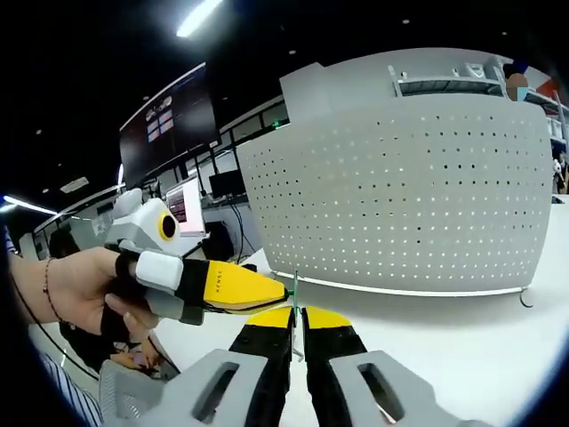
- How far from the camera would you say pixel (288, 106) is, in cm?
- I'd say 278.5 centimetres.
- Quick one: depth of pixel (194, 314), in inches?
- Depth: 4.1 inches.
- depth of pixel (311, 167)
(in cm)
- Close to 35.2 centimetres.
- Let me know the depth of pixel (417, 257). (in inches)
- Roughly 11.5 inches.
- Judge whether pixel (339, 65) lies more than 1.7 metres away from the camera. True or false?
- True.
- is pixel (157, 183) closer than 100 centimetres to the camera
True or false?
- False.
